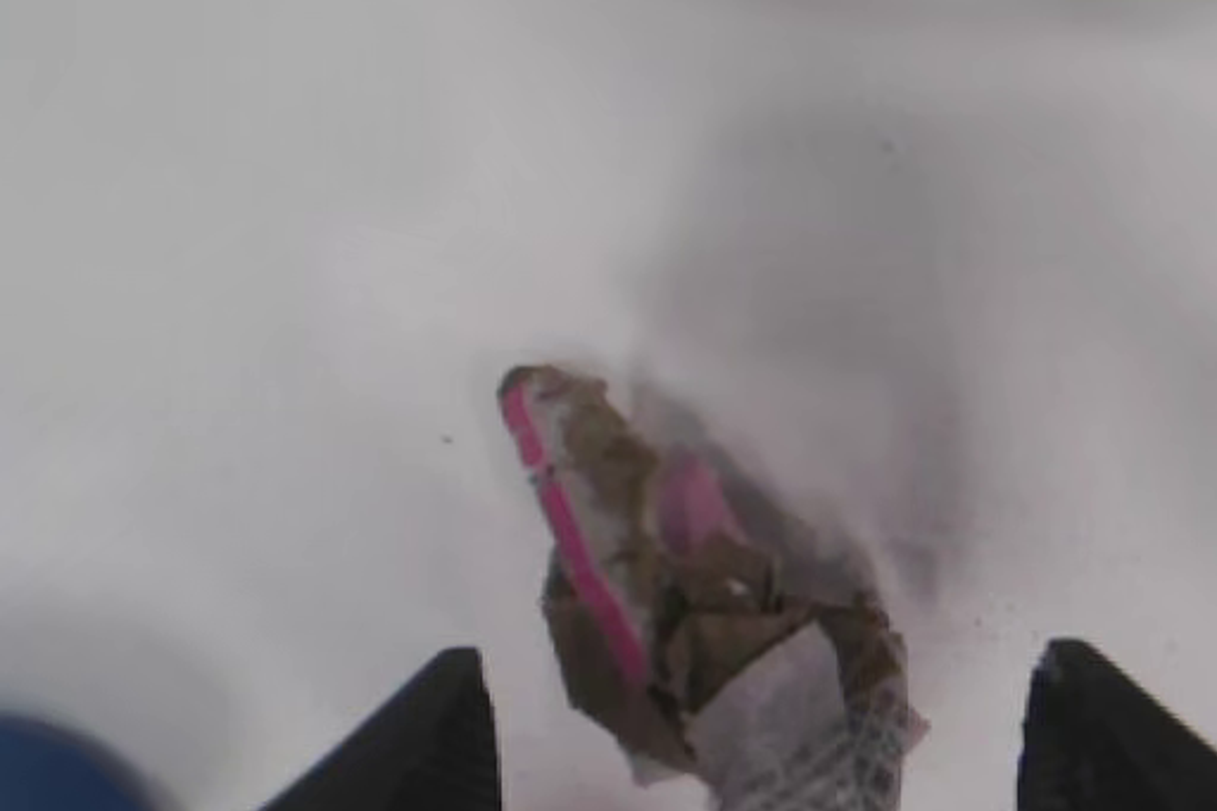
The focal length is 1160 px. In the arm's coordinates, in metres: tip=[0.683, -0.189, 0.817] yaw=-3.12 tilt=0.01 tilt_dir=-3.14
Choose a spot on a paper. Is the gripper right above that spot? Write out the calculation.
Paper: pixel (714, 648)
Where the gripper would land: (753, 678)
Gap right in the image ~ -0.004 m
Gap up in the image ~ 0.005 m
Image right, in the arm's axes = (cos(yaw), sin(yaw)) = (cos(-3.12), sin(-3.12)) = (-1.000, -0.022)
Image up, in the arm's axes = (-sin(yaw), cos(yaw)) = (0.022, -1.000)
Move = gap right * image right + gap up * image up = -0.004 * (-1.000, -0.022) + 0.005 * (0.022, -1.000) = (0.004, -0.005) m
New position = tip + move = (0.683, -0.189) + (0.004, -0.005) = (0.687, -0.194) m
Length of the move = sqrt(0.004**2 + (-0.005)**2) = 0.006 m
Lined up (within 0.02 m)? 0.006 < 0.02, so yes
